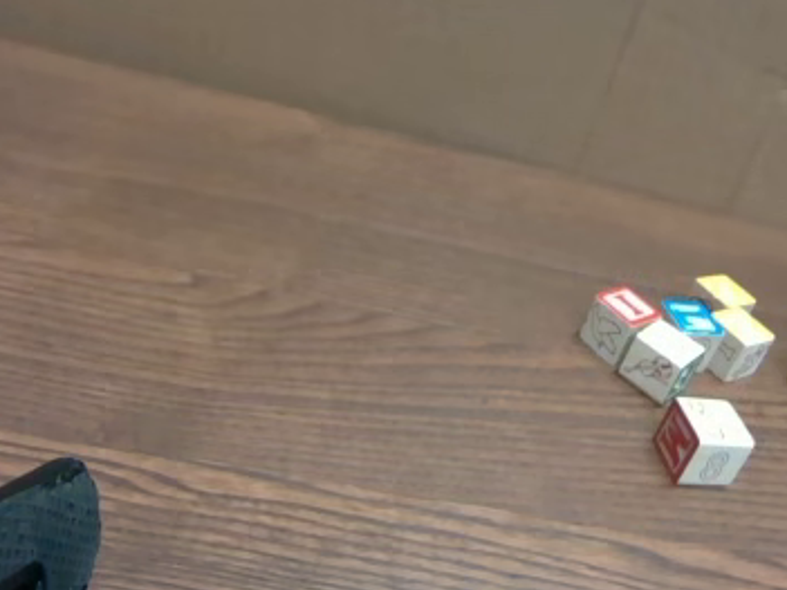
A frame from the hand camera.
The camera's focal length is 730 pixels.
(1) What lateral offset separates the block at [700, 440] from the gripper's fingertips? Round it.
Solution: right 0.11m
(2) How far is it, along the gripper's heading, from the fingertips to the block at [700, 440]? Round it.
Solution: 0.19m
